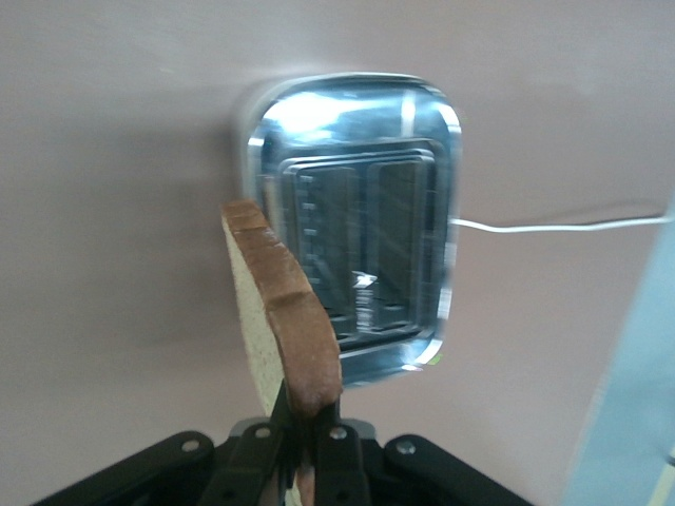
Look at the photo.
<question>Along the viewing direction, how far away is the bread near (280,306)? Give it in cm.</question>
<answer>14.1</answer>
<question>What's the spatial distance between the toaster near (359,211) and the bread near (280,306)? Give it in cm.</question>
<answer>16.7</answer>
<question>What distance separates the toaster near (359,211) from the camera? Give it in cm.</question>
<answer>29.7</answer>
